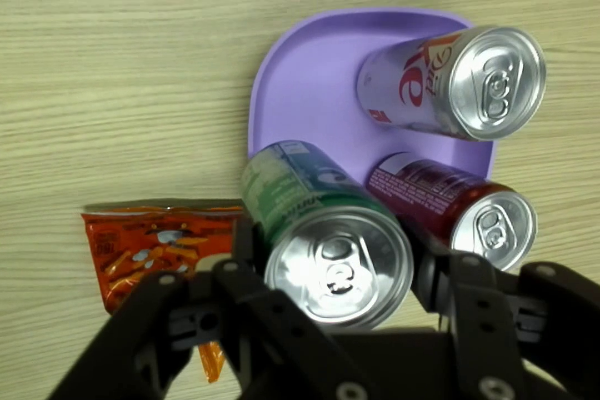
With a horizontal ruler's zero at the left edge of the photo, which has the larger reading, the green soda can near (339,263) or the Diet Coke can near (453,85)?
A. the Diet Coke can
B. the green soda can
A

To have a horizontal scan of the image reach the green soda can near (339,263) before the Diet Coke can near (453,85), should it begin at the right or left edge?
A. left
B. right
A

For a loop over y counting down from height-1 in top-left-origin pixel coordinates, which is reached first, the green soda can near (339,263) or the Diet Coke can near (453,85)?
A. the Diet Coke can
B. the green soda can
B

